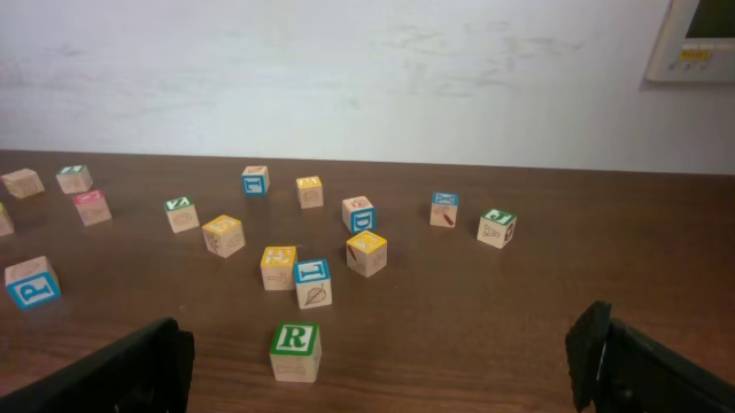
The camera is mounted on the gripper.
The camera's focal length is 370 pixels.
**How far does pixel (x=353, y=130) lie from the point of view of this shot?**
60.9 centimeters

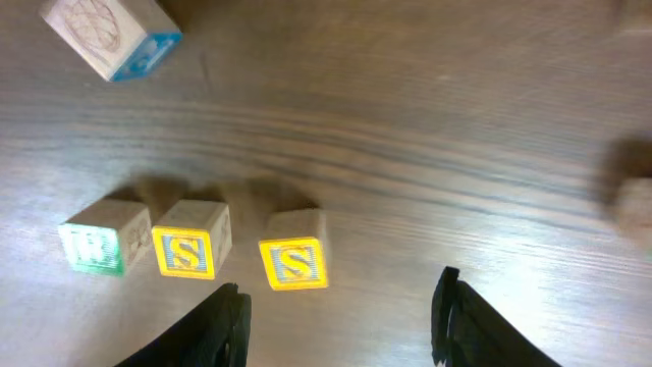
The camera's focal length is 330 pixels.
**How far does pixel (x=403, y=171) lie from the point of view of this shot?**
17.6 centimeters

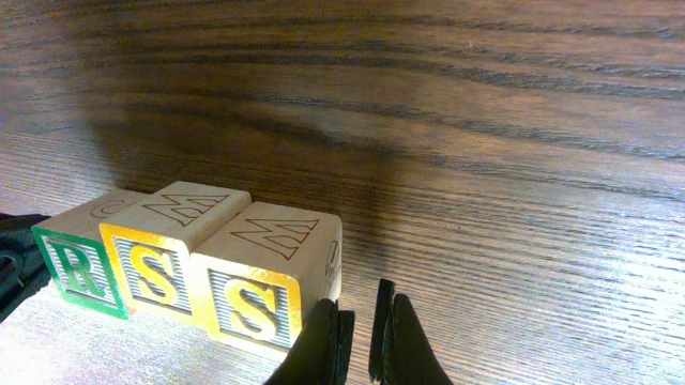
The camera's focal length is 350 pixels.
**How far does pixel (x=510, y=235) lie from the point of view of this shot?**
8.9 centimeters

